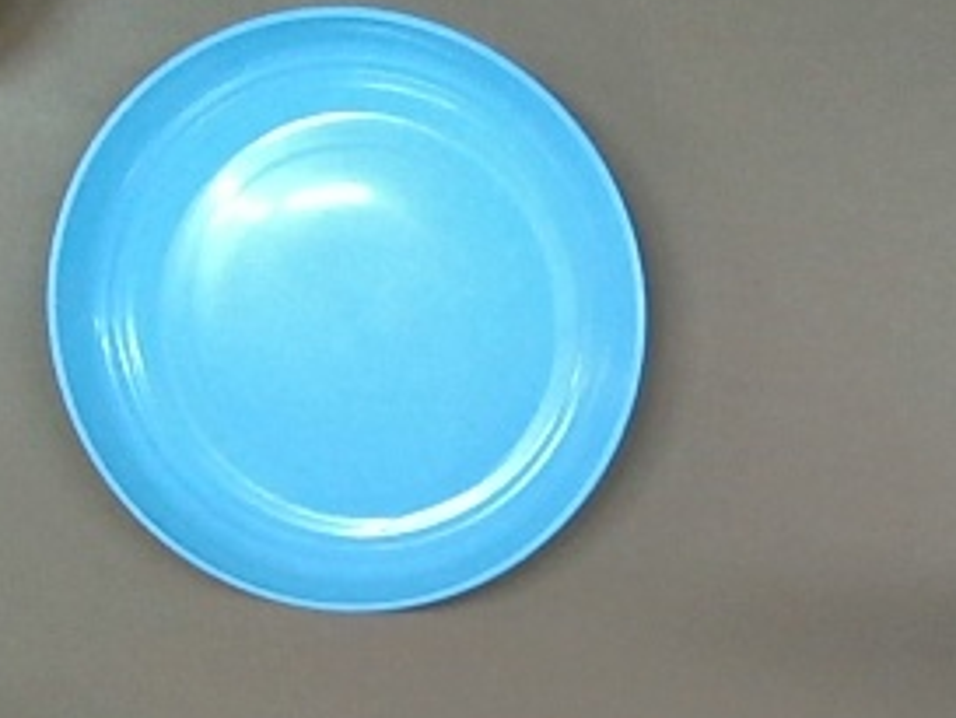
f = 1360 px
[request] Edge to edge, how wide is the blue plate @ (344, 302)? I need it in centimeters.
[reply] 20.1 cm
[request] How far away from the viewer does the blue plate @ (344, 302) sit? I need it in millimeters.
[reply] 471 mm
